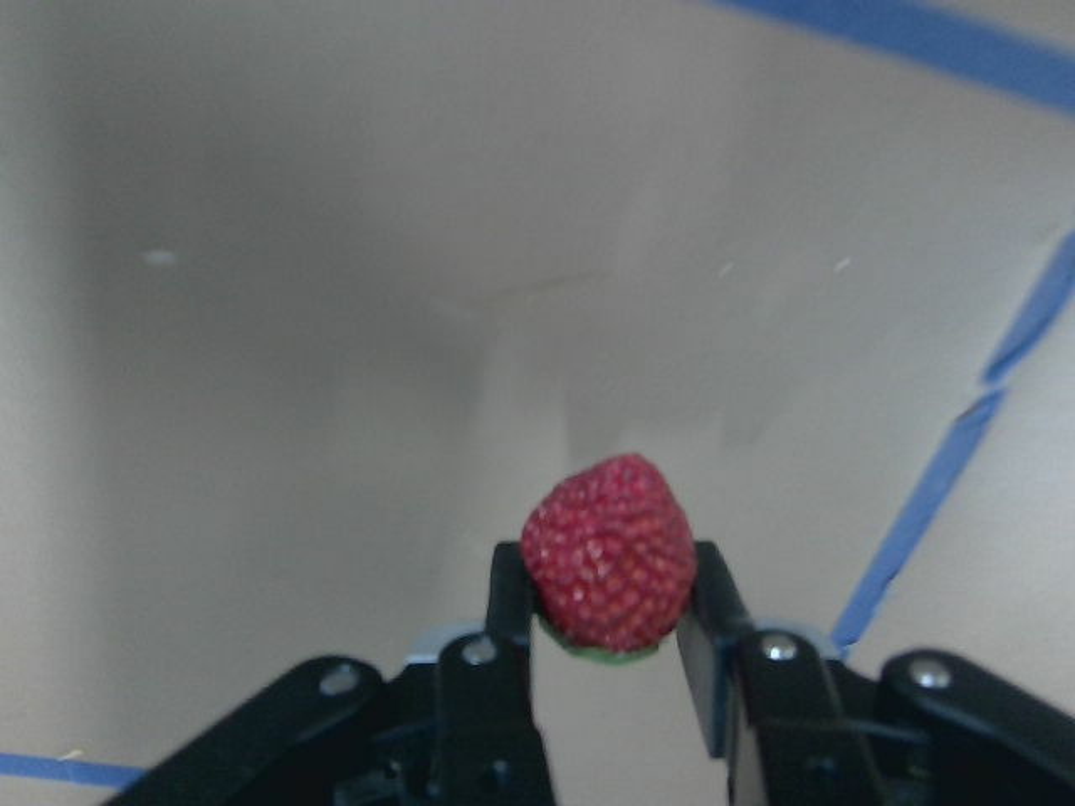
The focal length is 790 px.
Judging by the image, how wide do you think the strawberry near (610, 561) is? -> 3.0 centimetres
